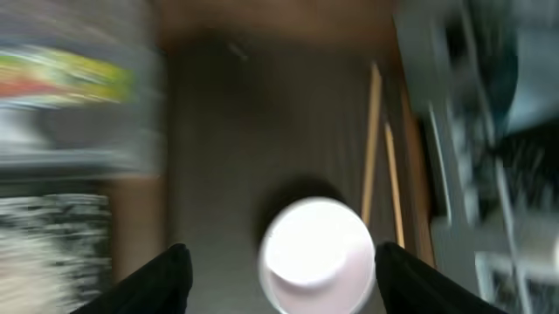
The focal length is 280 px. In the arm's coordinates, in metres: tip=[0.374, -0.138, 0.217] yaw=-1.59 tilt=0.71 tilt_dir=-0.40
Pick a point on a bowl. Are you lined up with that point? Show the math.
Bowl: pixel (319, 254)
Spot straight below the gripper: (217, 226)
Gap right in the picture ≈ 0.117 m
Gap up in the picture ≈ -0.032 m
Picture right, in the arm's axes = (cos(yaw), sin(yaw)) = (cos(-1.59), sin(-1.59)) = (-0.019, -1.000)
Picture up, in the arm's axes = (-sin(yaw), cos(yaw)) = (1.000, -0.019)
Move = gap right × picture right + gap up × picture up = 0.117 × (-0.019, -1.000) + (-0.032) × (1.000, -0.019) = (-0.034, -0.116) m
New position = tip + move = (0.374, -0.138) + (-0.034, -0.116) = (0.340, -0.254) m
Distance to move = √((-0.034)² + (-0.116)²) = 0.121 m
Lined up (within 0.02 m)? 0.121 ≥ 0.02, so no
